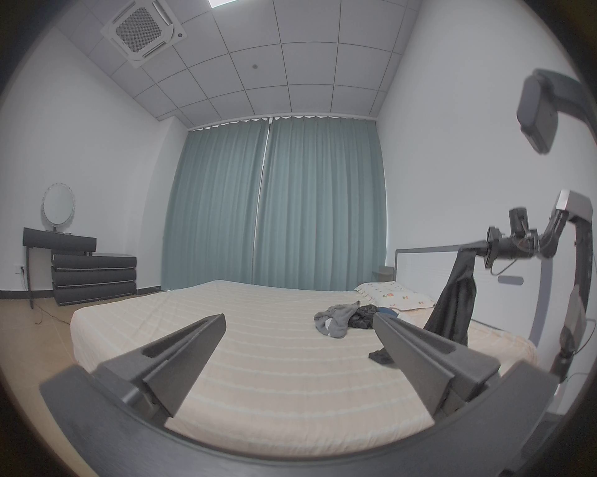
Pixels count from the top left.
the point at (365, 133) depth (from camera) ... 2.05 m
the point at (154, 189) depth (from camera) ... 1.87 m
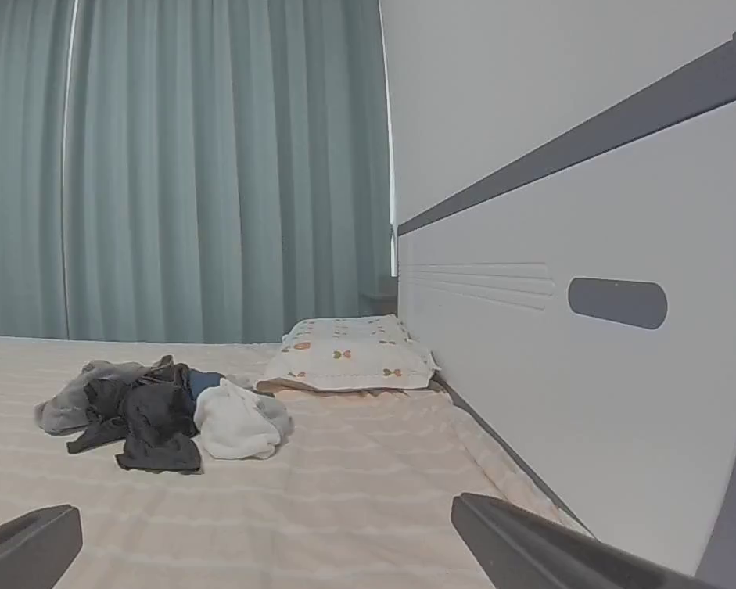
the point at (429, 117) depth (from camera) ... 1.12 m
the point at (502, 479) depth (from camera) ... 0.53 m
